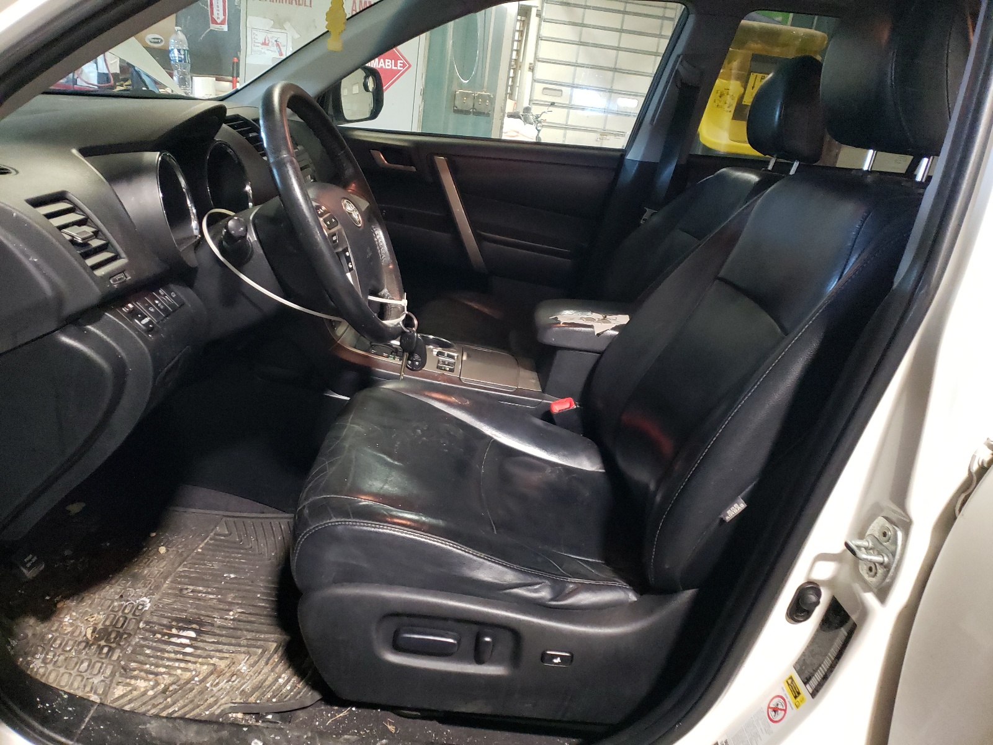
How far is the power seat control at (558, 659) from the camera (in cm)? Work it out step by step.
Endpoints: (540, 657), (573, 660)
Real size: about 4.1 cm
Apparent size = sqrt((573 - 540)^2 + (660 - 657)^2) = 33 px
Focal length: about 750 px
Distance = focal length * real size / apparent size = 750 * 4.1 / 33 = 93.2 cm
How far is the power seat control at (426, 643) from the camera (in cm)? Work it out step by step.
Endpoints: (393, 637), (458, 646)
Real size: about 8.3 cm
Apparent size = sqrt((458 - 393)^2 + (646 - 637)^2) = 66 px
Distance = focal length * real size / apparent size = 750 * 8.3 / 66 = 94.3 cm
